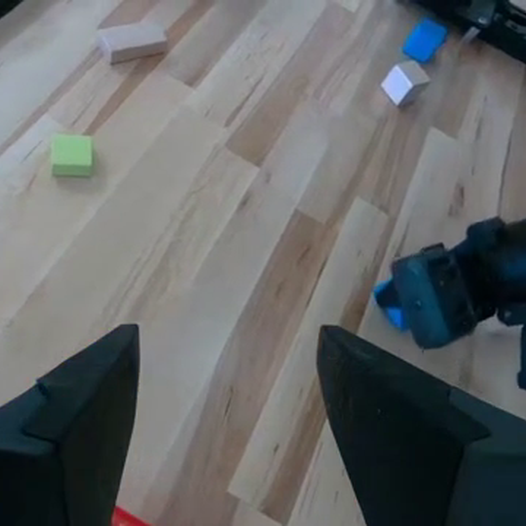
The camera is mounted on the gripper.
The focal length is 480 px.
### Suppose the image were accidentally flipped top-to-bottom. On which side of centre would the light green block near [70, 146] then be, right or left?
left

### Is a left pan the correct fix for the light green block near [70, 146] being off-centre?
yes

